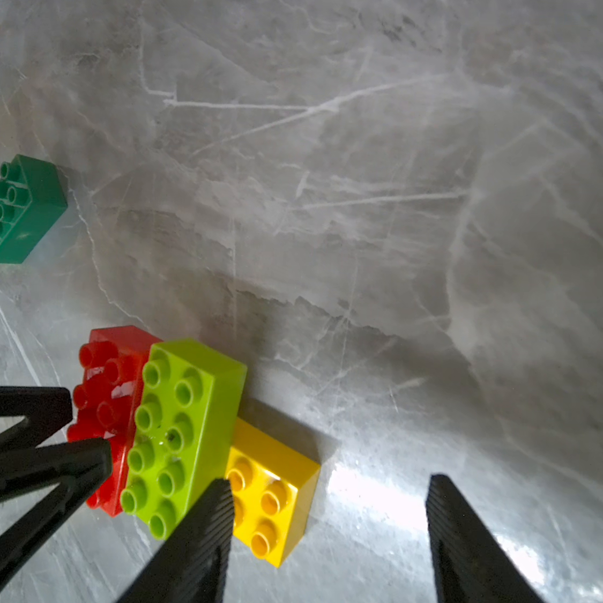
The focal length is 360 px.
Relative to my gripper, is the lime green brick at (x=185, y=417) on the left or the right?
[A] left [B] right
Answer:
A
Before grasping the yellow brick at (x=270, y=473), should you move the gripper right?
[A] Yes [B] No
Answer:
B
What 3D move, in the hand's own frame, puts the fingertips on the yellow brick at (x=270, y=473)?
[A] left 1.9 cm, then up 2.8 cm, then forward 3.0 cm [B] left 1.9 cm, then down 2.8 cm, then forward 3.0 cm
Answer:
B
